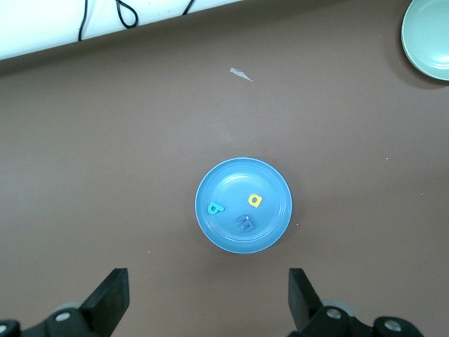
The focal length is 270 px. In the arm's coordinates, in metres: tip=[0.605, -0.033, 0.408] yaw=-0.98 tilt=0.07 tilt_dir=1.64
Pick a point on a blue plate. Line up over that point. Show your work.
Blue plate: at (243, 196)
Spot straight below the gripper: (234, 190)
Error right in the picture ~ 0.020 m
Error up in the picture ~ -0.012 m
Picture right, in the arm's axes = (cos(yaw), sin(yaw)) = (cos(-0.98), sin(-0.98)) = (0.557, -0.830)
Picture up, in the arm's axes = (-sin(yaw), cos(yaw)) = (0.830, 0.557)
Move = error right * picture right + error up * picture up = 0.020 * (0.557, -0.830) + (-0.012) * (0.830, 0.557) = (0.001, -0.023) m
Goal = tip + move = (0.605, -0.033) + (0.001, -0.023) = (0.606, -0.056) m
Distance to move = sqrt(0.001**2 + (-0.023)**2) = 0.023 m
Lined up before moving (within 0.02 m)? 0.023 >= 0.02, so no
